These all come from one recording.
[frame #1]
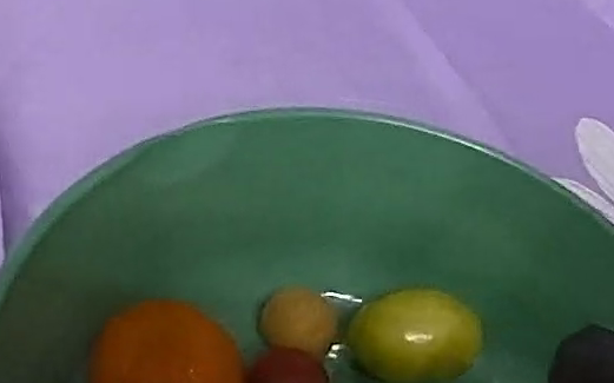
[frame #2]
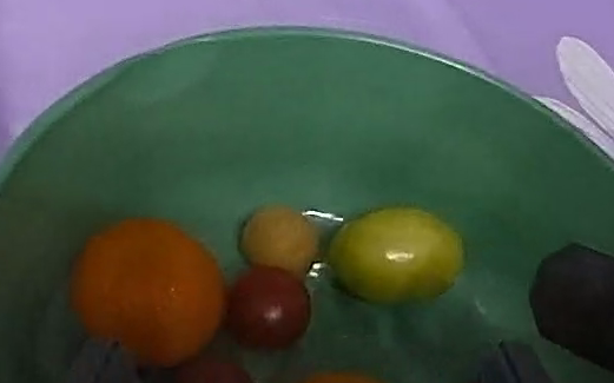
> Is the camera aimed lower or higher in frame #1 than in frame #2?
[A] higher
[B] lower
A
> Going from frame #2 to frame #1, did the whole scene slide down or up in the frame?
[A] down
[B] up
A
